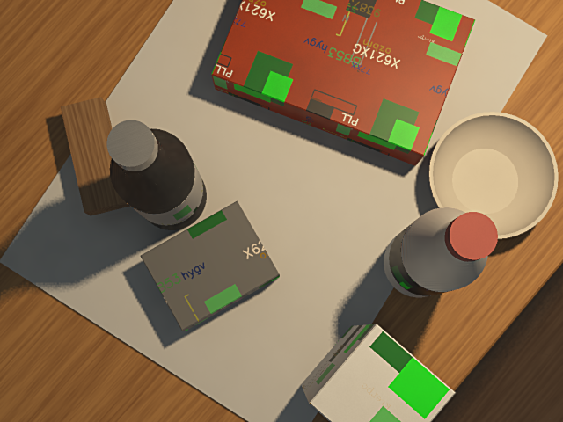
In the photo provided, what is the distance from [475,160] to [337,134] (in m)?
0.123

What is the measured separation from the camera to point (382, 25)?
30.74 inches

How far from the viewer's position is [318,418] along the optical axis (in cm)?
79.0

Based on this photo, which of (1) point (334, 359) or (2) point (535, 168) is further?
(2) point (535, 168)

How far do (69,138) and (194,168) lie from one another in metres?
0.151

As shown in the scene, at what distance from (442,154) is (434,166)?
0.018 metres

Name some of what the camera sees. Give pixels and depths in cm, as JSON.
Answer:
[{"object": "bottle", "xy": [156, 175], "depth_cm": 62.9}]

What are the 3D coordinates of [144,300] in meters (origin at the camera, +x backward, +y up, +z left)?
(-0.800, -0.077, 0.118)

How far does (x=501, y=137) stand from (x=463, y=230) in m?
0.256

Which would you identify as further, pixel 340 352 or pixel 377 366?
pixel 340 352

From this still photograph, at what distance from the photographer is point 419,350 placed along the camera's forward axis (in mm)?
798

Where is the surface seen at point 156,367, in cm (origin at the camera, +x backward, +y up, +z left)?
(-79.5, -13.4, 10.7)

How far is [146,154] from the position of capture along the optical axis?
1.908 ft

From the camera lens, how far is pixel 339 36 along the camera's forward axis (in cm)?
78.0

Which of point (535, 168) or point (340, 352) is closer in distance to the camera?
point (340, 352)

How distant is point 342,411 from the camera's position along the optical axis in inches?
22.91

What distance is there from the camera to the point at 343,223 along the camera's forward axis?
2.654 ft

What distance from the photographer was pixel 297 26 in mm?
781
